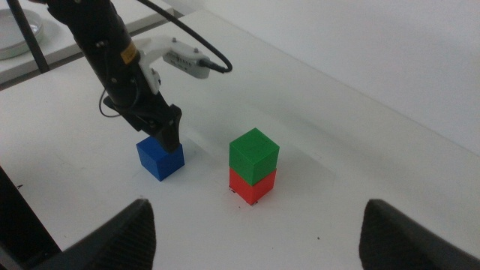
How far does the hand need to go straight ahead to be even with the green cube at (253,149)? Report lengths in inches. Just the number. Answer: 12.7
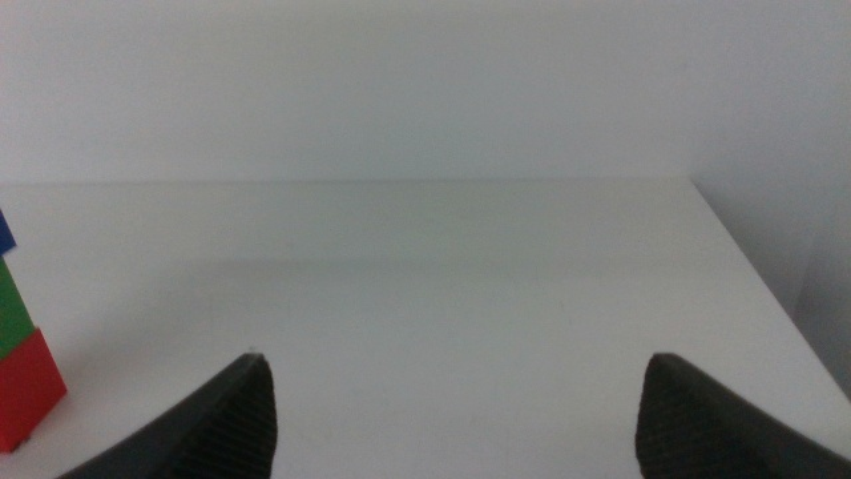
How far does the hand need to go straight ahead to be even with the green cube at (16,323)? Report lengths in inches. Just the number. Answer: 7.9
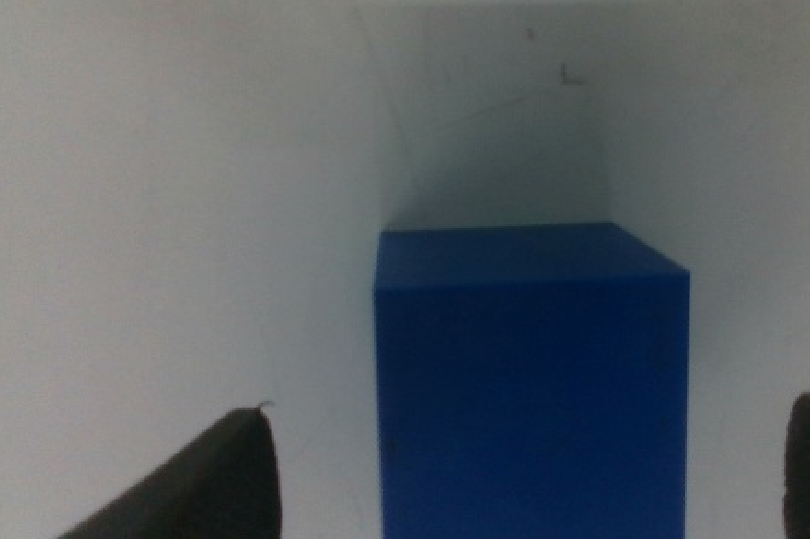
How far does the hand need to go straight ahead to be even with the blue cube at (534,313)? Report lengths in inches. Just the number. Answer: 0.7
